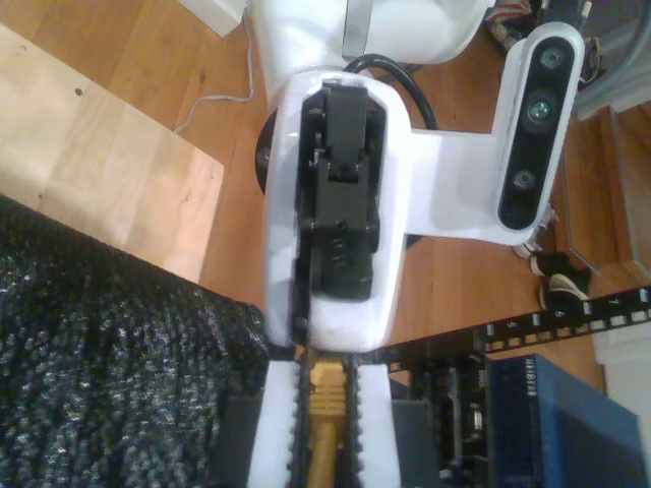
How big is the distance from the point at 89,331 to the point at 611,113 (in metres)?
3.487

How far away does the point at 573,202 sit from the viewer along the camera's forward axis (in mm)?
3088

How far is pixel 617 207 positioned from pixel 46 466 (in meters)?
3.226

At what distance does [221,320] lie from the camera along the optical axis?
0.555m

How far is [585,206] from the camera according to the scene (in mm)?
3161

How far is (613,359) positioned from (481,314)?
727 millimetres

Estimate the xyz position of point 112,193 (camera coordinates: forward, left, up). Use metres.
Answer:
(0.627, 0.222, 0.048)

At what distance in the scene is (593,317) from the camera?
1.660 ft

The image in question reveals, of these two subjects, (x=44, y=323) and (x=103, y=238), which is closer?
(x=44, y=323)

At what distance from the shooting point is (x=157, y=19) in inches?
73.52

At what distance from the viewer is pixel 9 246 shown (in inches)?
17.22

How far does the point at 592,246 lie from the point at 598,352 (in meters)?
0.536

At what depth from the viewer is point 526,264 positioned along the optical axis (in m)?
2.985

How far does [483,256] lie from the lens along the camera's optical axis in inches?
106.62

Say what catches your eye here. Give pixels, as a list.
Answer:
- yellow boot (326,407)

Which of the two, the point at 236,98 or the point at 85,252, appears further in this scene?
the point at 236,98

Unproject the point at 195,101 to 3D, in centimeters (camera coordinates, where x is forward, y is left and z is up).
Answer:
(187.9, 41.4, 42.5)

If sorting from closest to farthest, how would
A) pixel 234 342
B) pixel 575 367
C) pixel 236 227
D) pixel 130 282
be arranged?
pixel 130 282
pixel 234 342
pixel 236 227
pixel 575 367
